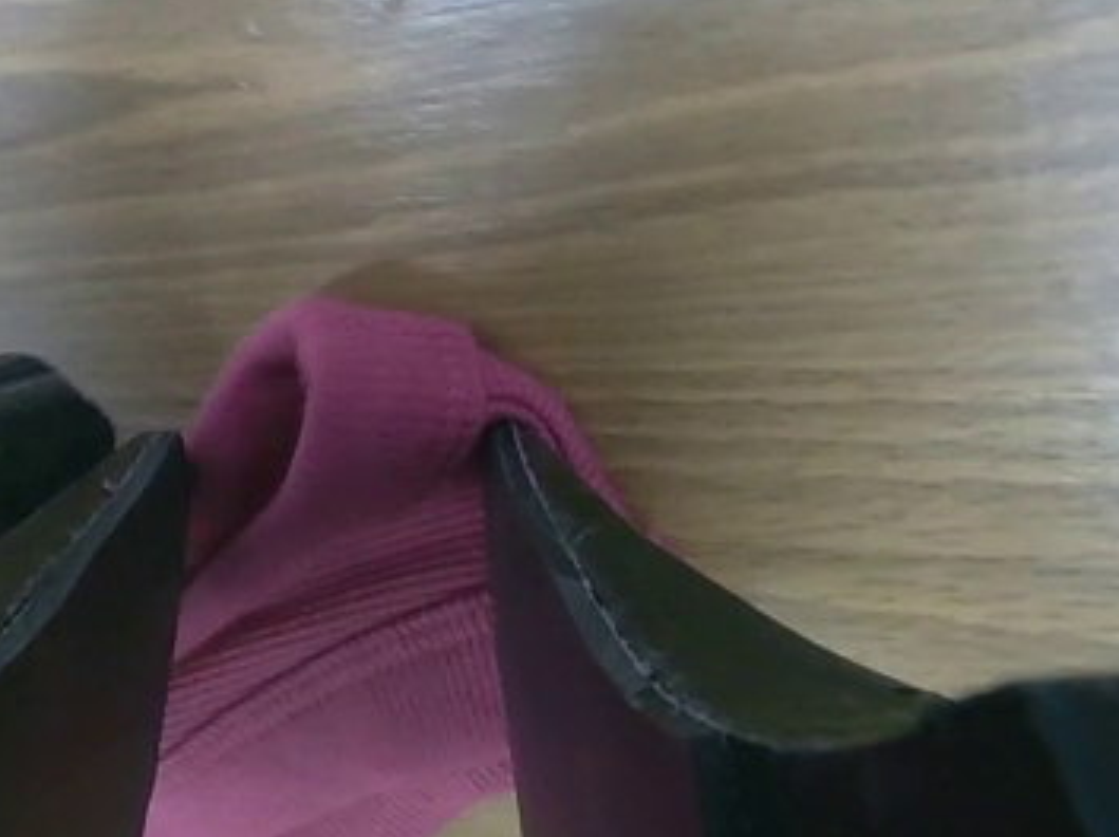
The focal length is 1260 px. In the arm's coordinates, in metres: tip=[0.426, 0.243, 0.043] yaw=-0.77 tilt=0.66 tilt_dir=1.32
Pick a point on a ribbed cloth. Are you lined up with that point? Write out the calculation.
Ribbed cloth: at (331, 705)
Where the gripper would land if lowered vertically: (333, 456)
Offset right in the image ≈ -0.002 m
Offset up in the image ≈ -0.035 m
Image right, in the arm's axes = (cos(yaw), sin(yaw)) = (cos(-0.77), sin(-0.77)) = (0.718, -0.696)
Image up, in the arm's axes = (-sin(yaw), cos(yaw)) = (0.696, 0.718)
Move = offset right * image right + offset up * image up = -0.002 * (0.718, -0.696) + (-0.035) * (0.696, 0.718) = (-0.026, -0.024) m
Target = tip + move = (0.426, 0.243) + (-0.026, -0.024) = (0.400, 0.219) m
Distance to move = sqrt((-0.026)^2 + (-0.024)^2) = 0.035 m
Lined up (within 0.02 m)? 0.035 >= 0.02, so no
